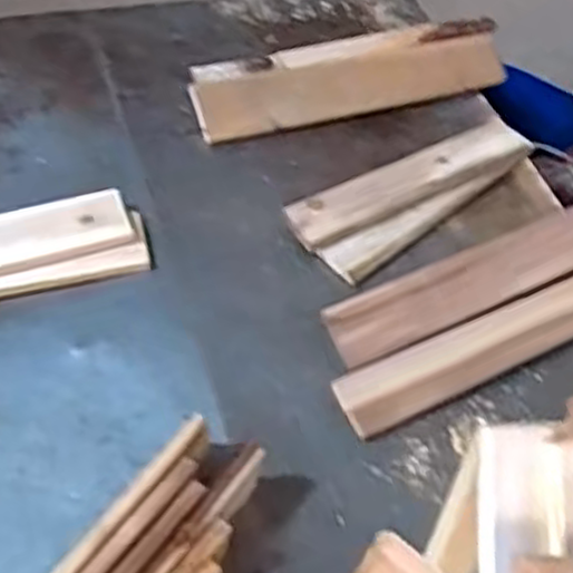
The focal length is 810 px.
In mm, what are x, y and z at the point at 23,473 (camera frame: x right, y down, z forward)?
(-224, 157, 767)

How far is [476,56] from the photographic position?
1.068 metres

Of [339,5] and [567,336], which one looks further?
[339,5]

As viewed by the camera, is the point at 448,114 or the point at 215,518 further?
the point at 448,114

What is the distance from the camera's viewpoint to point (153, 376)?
31.78 inches

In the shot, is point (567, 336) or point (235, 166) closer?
point (567, 336)

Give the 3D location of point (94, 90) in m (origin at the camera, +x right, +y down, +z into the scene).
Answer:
(-0.242, -0.249, 1.031)

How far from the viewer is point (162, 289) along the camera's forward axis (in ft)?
2.862

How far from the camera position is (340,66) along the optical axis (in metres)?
1.061

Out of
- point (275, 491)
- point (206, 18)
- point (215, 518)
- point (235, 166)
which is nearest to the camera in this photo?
point (215, 518)

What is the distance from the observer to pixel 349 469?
783mm

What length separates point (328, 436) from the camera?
79.8 cm

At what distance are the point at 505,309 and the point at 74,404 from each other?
0.444m

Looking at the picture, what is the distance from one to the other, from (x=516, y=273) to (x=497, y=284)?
1.20 inches

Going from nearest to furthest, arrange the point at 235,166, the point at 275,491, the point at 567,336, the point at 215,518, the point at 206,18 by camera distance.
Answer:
the point at 215,518 < the point at 275,491 < the point at 567,336 < the point at 235,166 < the point at 206,18

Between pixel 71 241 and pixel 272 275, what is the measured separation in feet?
0.686

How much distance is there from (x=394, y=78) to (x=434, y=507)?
1.841ft

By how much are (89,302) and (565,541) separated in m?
0.536

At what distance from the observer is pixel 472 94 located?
1.062 meters

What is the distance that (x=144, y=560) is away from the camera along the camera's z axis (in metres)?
0.667

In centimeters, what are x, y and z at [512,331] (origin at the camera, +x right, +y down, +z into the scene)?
(24.2, 4.8, 86.0)

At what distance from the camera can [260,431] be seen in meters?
0.794

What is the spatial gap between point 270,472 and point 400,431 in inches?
5.19
